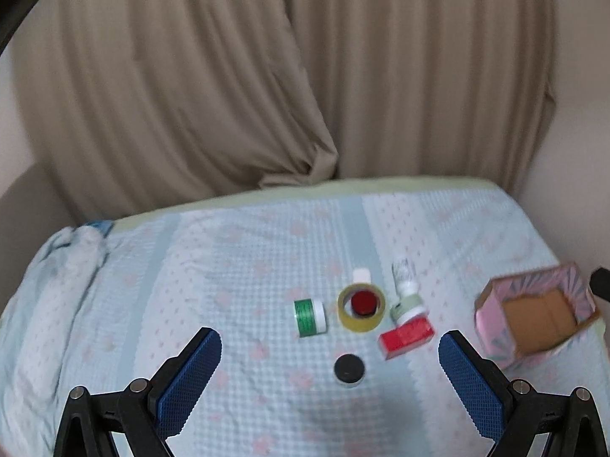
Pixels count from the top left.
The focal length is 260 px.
### Which edge of the image, left or right, should be trimmed inward to remove the white tube while keeping the green-and-white jar at x=309, y=317?
right

### Starting at the green-and-white jar at x=309, y=317 and applying the offset to the white tube twice, on which side of the white tube do you land, right or left?
right

